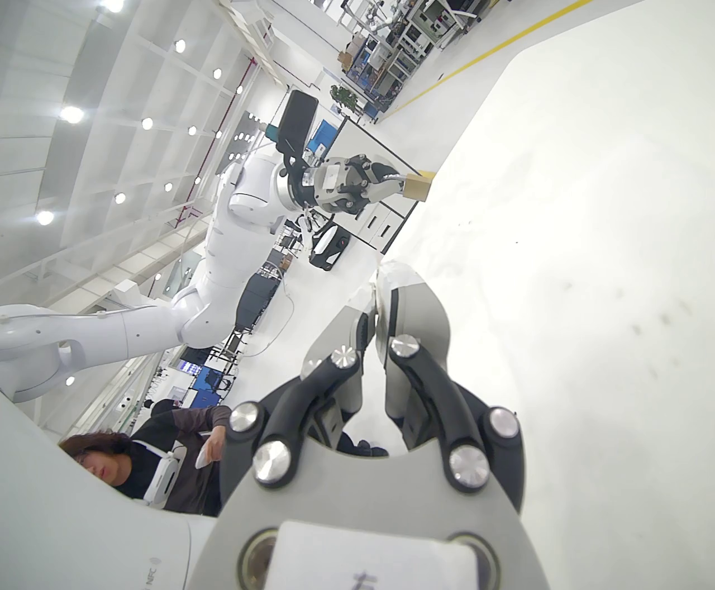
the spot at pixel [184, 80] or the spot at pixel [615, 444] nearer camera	the spot at pixel [615, 444]
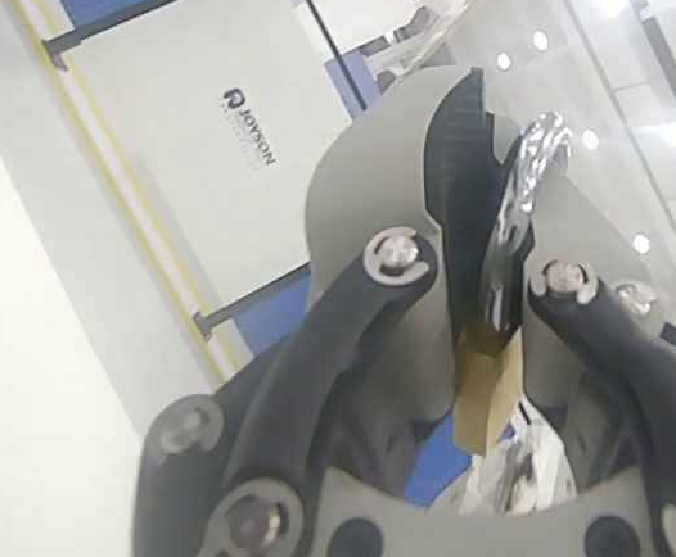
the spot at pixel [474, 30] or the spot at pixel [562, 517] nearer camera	the spot at pixel [562, 517]
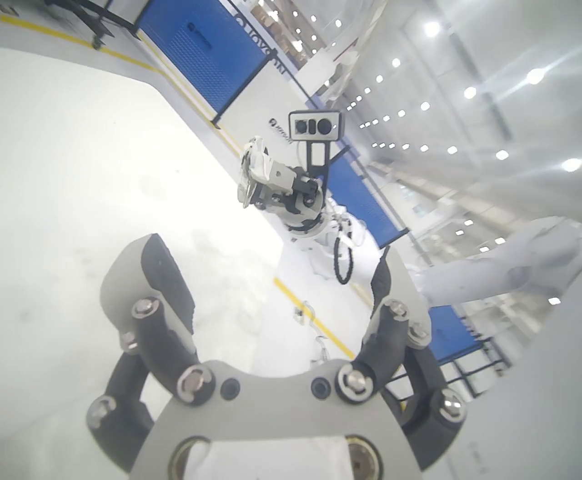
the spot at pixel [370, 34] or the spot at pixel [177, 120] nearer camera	the spot at pixel [177, 120]
